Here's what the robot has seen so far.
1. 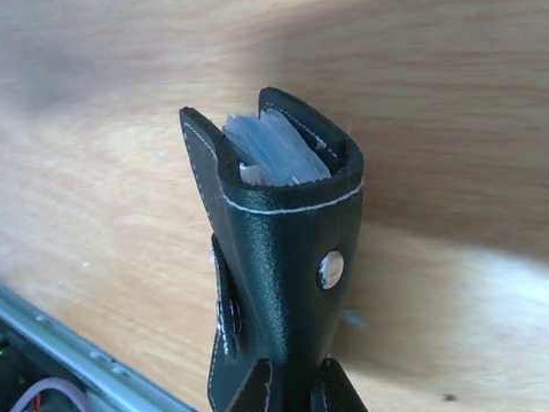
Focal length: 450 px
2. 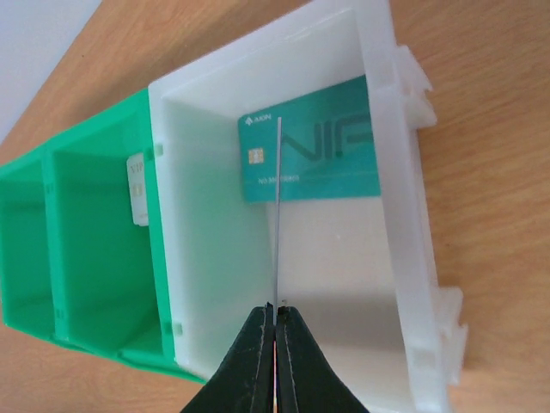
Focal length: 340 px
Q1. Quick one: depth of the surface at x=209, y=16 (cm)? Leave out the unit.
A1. 25.4

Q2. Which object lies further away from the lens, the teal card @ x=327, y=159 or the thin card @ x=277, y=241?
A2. thin card

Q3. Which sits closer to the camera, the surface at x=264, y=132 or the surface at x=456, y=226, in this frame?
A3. surface at x=456, y=226

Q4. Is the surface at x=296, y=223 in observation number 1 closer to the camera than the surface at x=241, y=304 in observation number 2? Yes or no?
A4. yes

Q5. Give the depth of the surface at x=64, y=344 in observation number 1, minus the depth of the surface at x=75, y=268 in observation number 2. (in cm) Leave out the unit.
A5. 10.6

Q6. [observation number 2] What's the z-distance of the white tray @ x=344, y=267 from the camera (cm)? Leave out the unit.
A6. 19.6

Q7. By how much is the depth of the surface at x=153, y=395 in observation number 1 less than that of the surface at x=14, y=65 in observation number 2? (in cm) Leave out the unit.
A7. 10.0

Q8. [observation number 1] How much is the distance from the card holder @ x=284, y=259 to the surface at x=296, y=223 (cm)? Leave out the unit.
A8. 0.6

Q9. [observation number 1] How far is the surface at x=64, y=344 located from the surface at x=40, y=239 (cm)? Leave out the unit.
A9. 9.5

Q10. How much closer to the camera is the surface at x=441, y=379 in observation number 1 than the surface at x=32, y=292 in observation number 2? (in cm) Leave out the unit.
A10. 18.2

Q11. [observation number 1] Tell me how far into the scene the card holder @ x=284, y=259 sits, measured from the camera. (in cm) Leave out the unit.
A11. 6.8

